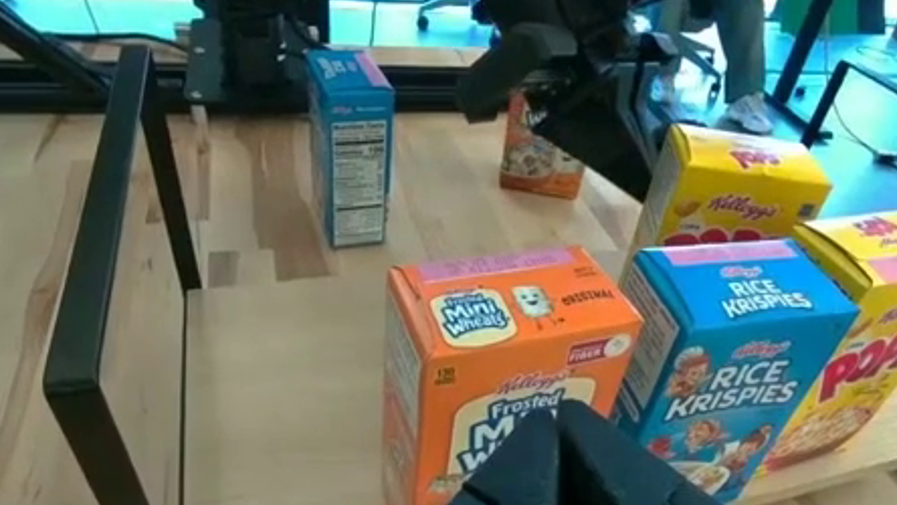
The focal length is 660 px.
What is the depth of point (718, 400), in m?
0.244
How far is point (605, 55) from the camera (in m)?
0.349
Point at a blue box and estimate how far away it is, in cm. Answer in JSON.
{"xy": [352, 93], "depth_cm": 42.0}
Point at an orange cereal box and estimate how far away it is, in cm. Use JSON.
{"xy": [540, 170], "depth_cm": 57.5}
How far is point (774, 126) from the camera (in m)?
3.176
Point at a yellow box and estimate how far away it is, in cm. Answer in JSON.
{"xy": [738, 184], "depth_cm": 27.9}
